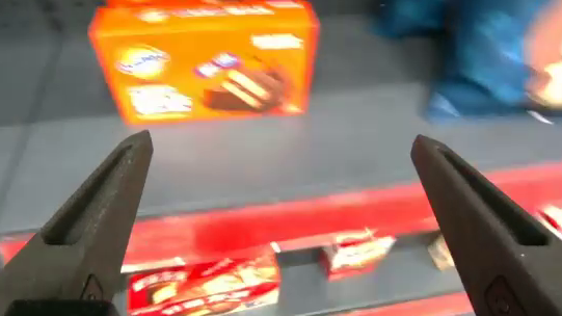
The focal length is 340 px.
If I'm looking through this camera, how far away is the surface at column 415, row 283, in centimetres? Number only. 67.5
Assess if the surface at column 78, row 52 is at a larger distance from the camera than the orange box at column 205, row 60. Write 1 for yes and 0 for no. 1
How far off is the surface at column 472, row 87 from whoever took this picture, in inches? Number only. 13.6
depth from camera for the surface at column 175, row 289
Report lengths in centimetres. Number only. 52.1
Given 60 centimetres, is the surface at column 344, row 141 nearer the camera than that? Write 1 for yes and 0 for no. 1
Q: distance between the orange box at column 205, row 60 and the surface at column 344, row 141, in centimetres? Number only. 14.9
